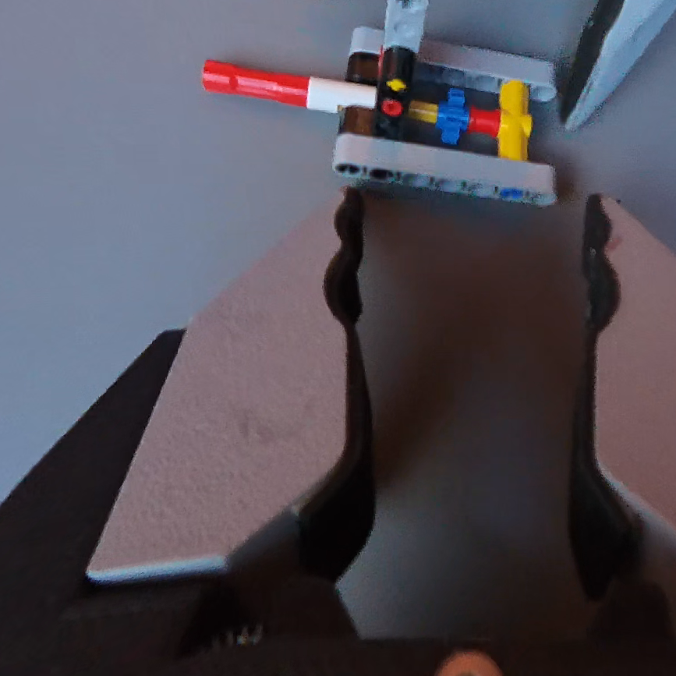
[request] Which of these is closer to the viewer: point 368,554 or point 285,464? Answer in JSON.
[reply] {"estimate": "point 285,464"}
[request] distance camera point 439,323
I need it in cm. Answer in JSON.
[reply] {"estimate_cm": 15.3}
[request] If I drew a straight line from point 237,330 to point 439,323, how long would it be in cm? Answer in JSON.
[reply] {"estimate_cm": 6.8}
[request] How much is the distance from point 368,554 to point 164,500 in cm? Answer in JSON.
[reply] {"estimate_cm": 7.8}
[request] how far away is point 237,330 from the camera in this shot
I need it in cm. Answer in JSON.
[reply] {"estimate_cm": 9.8}
[request] Let me know the depth of point 49,347. I need it in cm. Answer in JSON.
[reply] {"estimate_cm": 14.7}
